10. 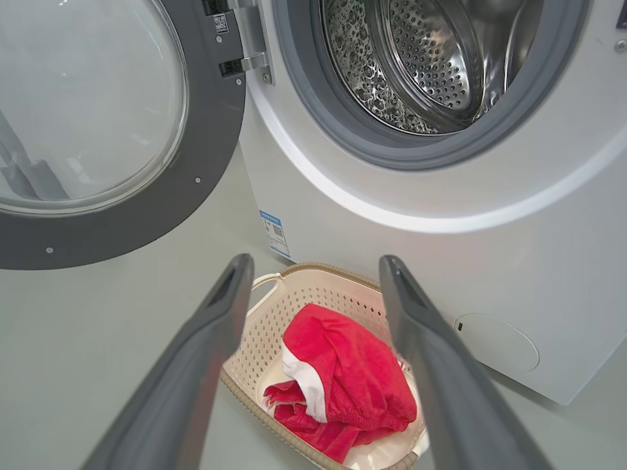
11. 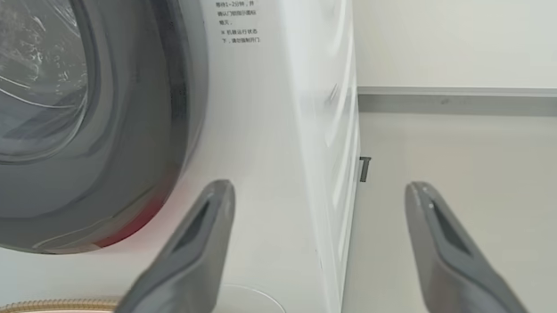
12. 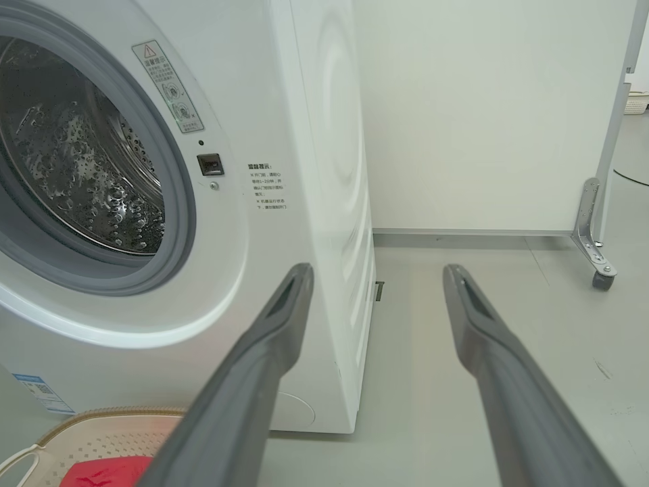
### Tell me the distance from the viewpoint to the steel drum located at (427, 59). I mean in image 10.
Maybe 64.5 cm.

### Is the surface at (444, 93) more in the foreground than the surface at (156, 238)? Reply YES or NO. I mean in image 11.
NO.

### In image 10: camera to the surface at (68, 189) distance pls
Depth: 34.3 cm.

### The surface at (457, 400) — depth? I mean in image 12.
55.7 cm or so.

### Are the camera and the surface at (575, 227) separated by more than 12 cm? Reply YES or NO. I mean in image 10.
YES.

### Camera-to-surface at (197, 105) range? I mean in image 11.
32.5 cm, roughly.

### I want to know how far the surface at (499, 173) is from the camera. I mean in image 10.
32.0 cm, roughly.

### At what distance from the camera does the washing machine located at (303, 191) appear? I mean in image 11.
Depth: 38.6 cm.

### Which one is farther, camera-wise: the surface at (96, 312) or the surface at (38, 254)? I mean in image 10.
Probably the surface at (96, 312).

